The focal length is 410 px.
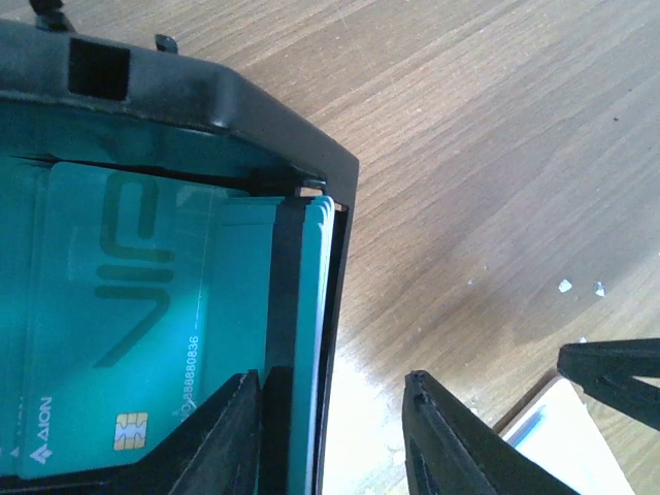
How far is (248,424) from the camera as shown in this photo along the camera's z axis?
0.283 ft

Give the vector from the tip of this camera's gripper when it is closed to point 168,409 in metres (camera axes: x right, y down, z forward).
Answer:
(-0.047, 0.012, 0.022)

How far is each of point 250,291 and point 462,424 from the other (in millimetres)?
58

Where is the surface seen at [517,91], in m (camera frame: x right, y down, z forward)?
(0.077, -0.066, 0.165)

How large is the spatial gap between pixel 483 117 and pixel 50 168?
15.0cm

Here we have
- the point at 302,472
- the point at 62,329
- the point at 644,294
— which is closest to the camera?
the point at 302,472

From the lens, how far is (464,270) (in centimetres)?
16.5

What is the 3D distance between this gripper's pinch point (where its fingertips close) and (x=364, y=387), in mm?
66

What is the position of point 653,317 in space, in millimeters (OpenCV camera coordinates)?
(165, 33, 203)

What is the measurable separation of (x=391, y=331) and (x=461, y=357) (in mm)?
36

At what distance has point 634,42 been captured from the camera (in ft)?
0.593

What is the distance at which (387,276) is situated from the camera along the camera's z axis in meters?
0.155

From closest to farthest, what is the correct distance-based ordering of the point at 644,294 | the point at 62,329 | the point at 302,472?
1. the point at 302,472
2. the point at 62,329
3. the point at 644,294

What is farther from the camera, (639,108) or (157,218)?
(639,108)

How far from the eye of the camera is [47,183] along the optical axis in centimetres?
10.5

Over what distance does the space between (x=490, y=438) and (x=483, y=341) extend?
0.118 metres

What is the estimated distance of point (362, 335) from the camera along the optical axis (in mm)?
154

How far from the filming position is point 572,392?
18.7 cm

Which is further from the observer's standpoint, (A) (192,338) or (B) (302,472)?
(A) (192,338)

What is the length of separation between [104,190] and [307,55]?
0.079 meters

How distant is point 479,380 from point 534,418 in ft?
0.109

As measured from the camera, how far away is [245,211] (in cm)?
10.3

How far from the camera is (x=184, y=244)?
0.115 metres

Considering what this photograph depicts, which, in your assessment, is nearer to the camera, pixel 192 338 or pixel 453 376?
pixel 192 338

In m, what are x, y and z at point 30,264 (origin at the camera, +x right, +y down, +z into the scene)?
(-0.079, 0.003, 0.106)

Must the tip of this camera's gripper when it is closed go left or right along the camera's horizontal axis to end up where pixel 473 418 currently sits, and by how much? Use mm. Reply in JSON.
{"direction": "right", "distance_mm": 24}

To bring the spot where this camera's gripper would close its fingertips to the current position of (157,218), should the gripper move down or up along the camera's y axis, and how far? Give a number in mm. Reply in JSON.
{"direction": "up", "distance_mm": 44}
